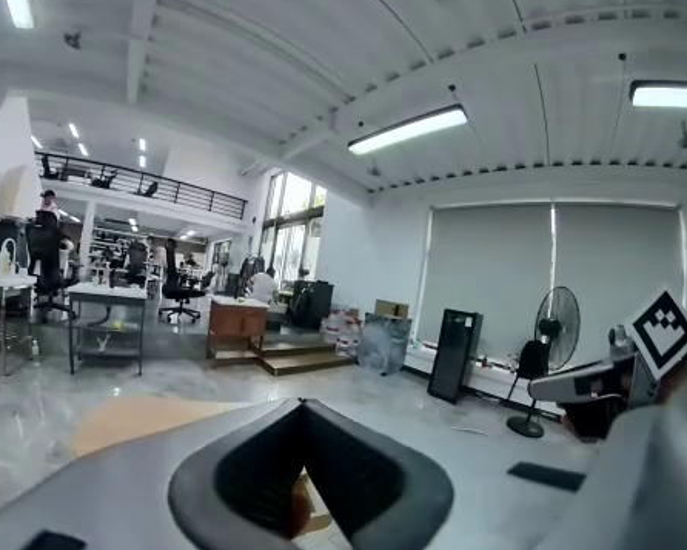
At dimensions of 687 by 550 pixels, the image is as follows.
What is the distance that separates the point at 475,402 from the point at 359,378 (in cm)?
149.9

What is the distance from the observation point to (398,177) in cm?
364.0

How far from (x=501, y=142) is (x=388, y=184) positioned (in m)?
1.915

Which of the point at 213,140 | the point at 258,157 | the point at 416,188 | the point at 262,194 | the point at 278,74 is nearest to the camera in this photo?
the point at 278,74

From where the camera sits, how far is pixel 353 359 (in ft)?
11.290

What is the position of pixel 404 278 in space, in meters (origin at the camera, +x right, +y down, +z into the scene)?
(0.986, 0.046, 3.788)

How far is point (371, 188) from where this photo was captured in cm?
419.0

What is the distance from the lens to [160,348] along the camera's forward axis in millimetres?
2047

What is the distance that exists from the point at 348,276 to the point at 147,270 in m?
4.035

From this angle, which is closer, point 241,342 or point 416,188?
point 241,342

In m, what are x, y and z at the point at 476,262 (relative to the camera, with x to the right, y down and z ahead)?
(1.938, -0.189, 3.258)

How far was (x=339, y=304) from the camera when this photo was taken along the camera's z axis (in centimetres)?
463.0

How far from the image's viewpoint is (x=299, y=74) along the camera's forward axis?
1.705 m

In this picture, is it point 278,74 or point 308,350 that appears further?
point 308,350

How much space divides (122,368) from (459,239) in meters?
4.580

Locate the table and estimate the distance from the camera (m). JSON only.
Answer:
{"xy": [134, 422], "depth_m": 0.588}

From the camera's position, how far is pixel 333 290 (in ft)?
15.715

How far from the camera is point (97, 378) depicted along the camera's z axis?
4.062ft
